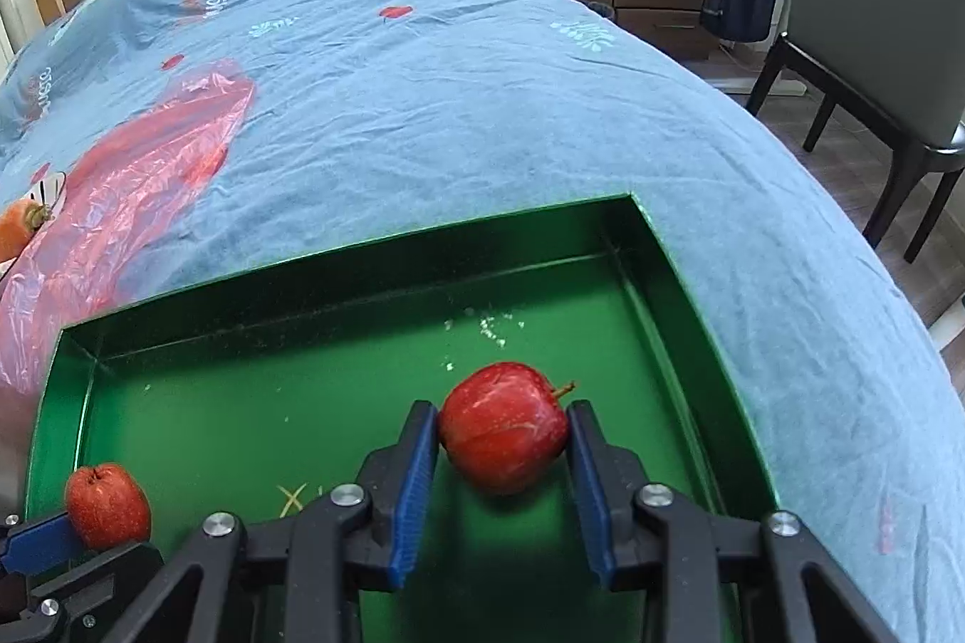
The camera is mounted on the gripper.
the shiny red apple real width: 34 millimeters
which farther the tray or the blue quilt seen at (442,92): The blue quilt
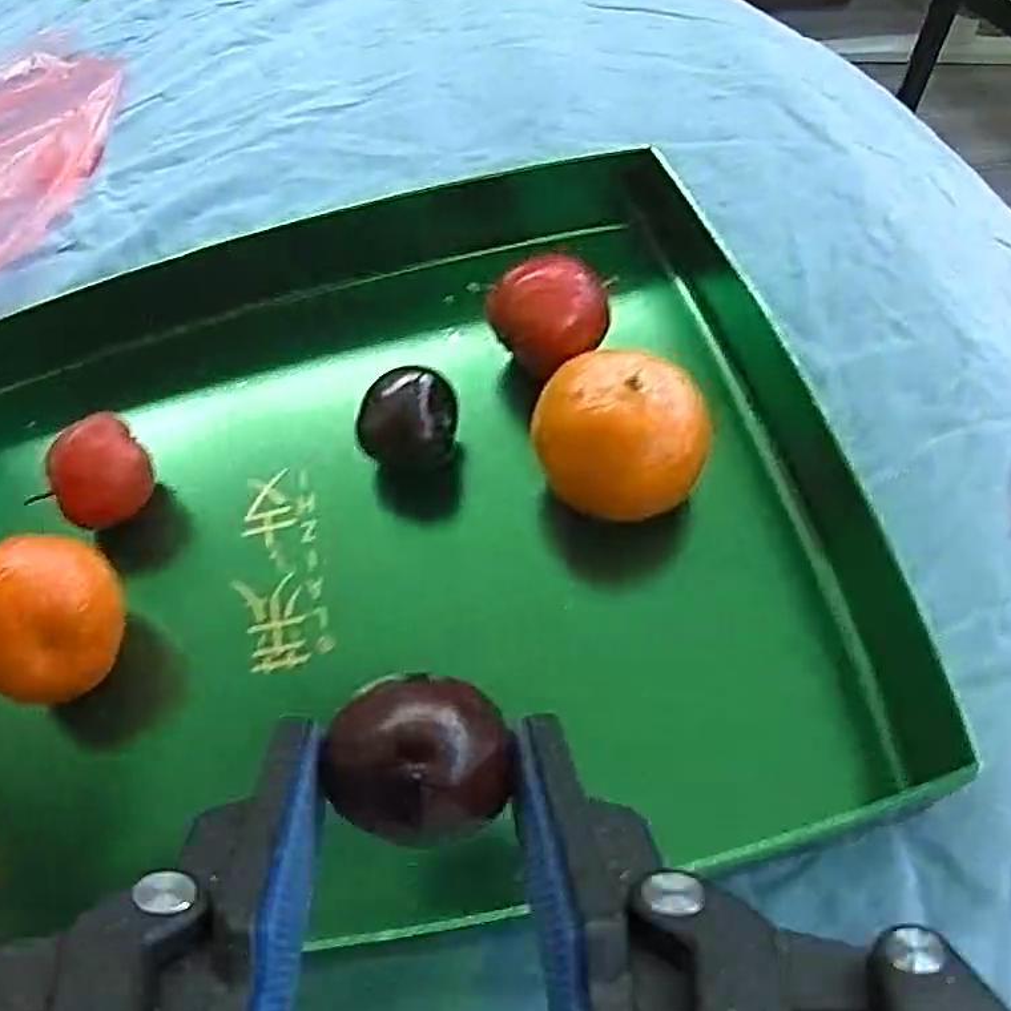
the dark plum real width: 26 millimeters
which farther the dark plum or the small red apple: The small red apple
